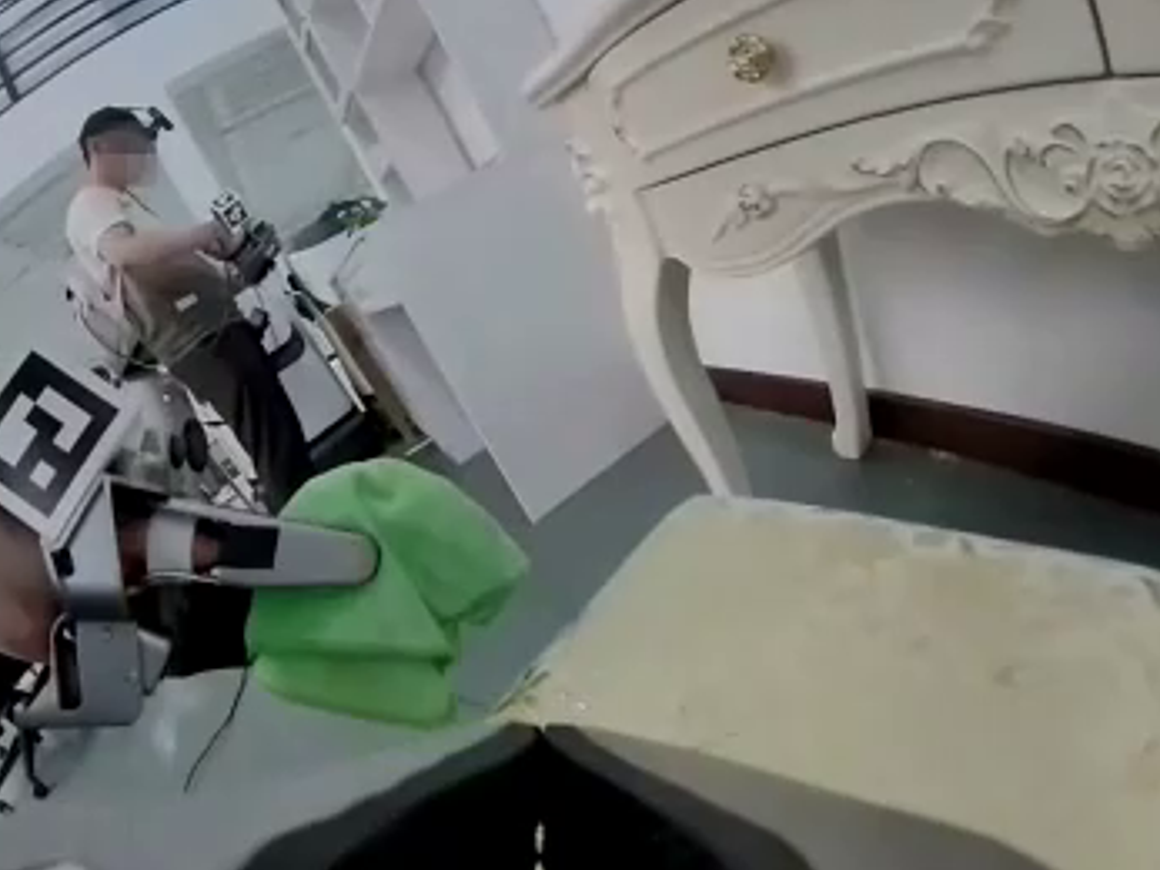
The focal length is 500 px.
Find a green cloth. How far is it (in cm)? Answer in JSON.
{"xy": [372, 647], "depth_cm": 23.5}
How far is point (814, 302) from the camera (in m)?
0.74
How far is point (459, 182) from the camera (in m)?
0.97
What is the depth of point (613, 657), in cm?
25.9
